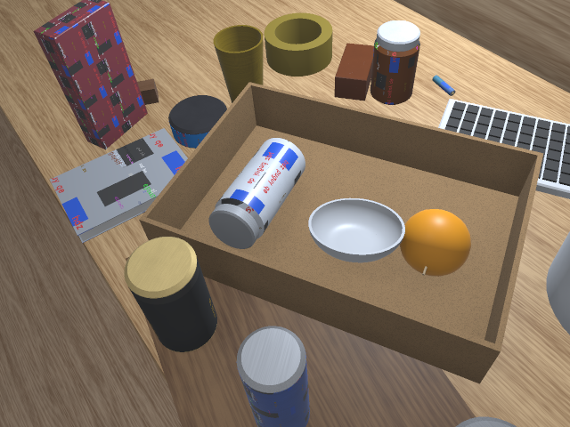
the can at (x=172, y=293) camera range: 439 millimetres
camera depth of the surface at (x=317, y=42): 793 millimetres
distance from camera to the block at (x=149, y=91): 780 millimetres
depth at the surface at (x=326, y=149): 705 millimetres
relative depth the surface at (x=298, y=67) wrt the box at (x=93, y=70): 143 millimetres
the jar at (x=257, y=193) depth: 563 millimetres
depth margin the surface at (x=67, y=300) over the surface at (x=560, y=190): 833 millimetres
